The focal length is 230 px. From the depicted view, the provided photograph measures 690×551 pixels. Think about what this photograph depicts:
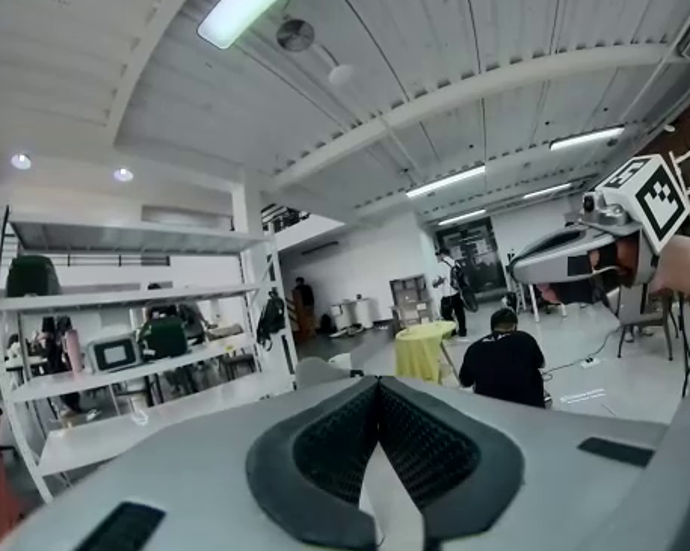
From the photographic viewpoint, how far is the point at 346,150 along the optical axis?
2251 millimetres

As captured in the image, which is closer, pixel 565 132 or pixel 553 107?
pixel 553 107

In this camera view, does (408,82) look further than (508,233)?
No

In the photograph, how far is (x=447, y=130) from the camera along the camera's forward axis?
2.312 meters

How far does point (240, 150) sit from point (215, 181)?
44.1 cm

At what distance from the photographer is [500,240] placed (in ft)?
15.750

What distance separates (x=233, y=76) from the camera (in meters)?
1.294

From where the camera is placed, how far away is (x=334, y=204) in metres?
4.017

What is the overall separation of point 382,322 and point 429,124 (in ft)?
13.784

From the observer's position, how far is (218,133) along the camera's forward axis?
6.130ft

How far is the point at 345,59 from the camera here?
1.332m

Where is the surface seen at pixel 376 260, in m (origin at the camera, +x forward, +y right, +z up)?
(5.223, 0.729, 0.349)

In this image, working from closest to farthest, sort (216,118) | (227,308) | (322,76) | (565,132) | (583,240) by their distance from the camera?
1. (583,240)
2. (322,76)
3. (216,118)
4. (565,132)
5. (227,308)

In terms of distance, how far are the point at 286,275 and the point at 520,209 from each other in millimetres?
6429

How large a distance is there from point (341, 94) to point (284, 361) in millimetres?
2615

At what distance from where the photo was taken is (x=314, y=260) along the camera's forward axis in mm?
6028

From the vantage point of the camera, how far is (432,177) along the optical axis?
3.610 m

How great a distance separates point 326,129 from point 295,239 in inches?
134.26

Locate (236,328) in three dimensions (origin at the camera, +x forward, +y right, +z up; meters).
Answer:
(4.200, -2.084, -1.011)

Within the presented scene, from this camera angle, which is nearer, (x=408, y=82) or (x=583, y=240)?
(x=583, y=240)

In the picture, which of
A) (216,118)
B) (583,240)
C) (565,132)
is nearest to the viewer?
(583,240)

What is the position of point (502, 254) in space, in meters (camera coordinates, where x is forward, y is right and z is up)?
(4.810, 3.847, 0.499)

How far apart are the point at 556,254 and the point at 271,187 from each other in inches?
121.65
